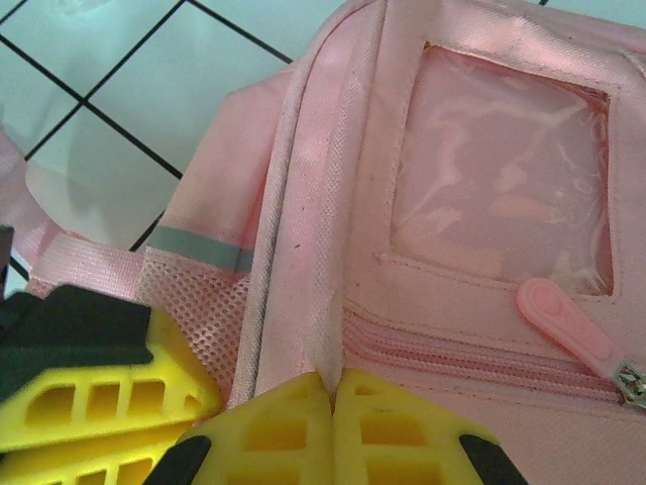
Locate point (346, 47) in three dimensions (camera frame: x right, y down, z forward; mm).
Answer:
(9, -75, 150)

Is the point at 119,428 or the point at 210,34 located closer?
the point at 119,428

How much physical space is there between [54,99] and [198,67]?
3.87 inches

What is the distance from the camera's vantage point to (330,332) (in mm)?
98

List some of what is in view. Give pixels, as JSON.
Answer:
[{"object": "grey reflective strip", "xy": [202, 248]}, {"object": "translucent pocket window", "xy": [500, 187]}]

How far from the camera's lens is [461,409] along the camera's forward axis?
0.459ft

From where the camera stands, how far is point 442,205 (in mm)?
173

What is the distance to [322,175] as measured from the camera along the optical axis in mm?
125

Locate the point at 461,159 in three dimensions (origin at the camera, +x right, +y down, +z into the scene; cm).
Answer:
(6.3, -4.0, 18.0)

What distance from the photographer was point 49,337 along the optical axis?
0.340 feet

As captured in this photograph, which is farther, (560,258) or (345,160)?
(560,258)

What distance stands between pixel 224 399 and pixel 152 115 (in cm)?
18.8

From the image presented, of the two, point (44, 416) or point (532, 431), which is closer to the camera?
point (44, 416)

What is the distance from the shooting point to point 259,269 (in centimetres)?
12.3

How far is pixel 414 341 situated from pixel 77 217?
0.208 m

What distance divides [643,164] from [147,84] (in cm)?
27.7

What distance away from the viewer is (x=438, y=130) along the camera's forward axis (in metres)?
0.182

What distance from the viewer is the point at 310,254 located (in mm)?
116
